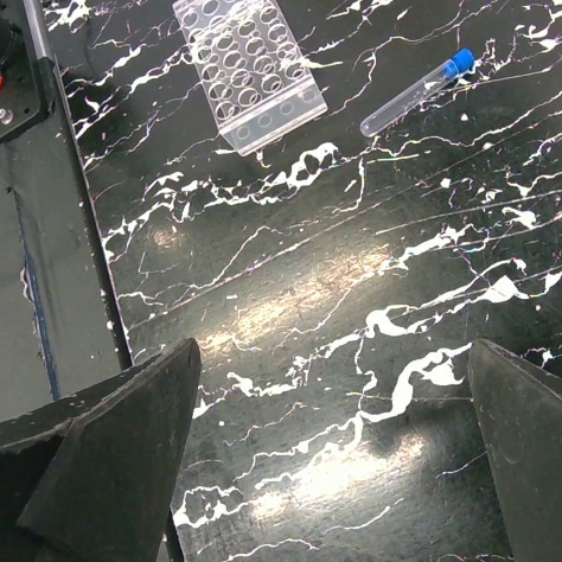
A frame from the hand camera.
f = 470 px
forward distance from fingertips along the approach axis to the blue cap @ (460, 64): 0.234 metres
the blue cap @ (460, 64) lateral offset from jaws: Right: 0.085 metres
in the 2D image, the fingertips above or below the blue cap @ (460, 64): Below
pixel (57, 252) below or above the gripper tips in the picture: Above
